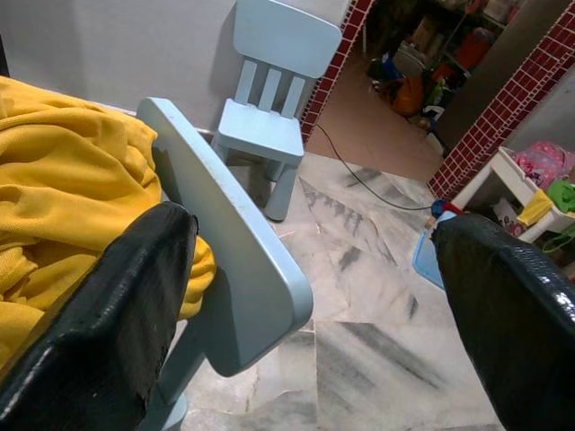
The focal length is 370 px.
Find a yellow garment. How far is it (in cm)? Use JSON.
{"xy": [540, 206], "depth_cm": 140.0}
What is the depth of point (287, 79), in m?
1.296
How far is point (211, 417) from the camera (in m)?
0.835
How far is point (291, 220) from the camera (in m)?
1.350
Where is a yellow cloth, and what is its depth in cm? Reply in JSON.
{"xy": [78, 177], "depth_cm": 30.6}
